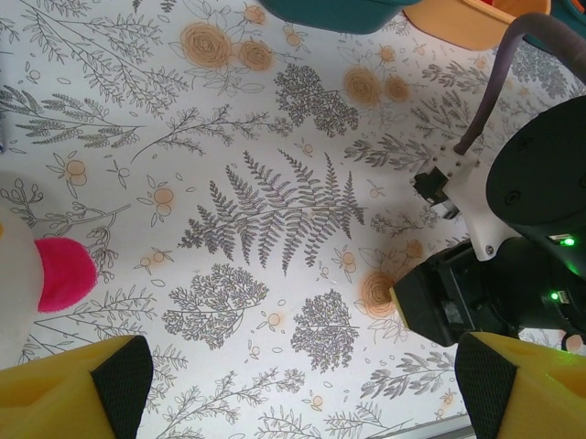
How far left or right of the fingertips is the orange bin near (x=472, y=25)? Answer: right 17.5 centimetres
How far left or right of the fingertips is the teal bin near (x=341, y=16)? Answer: right 3.5 centimetres
Robot self-check: advance 10 centimetres in gripper direction; still short of the orange bin near (x=472, y=25)? (Y/N) Answer: Y
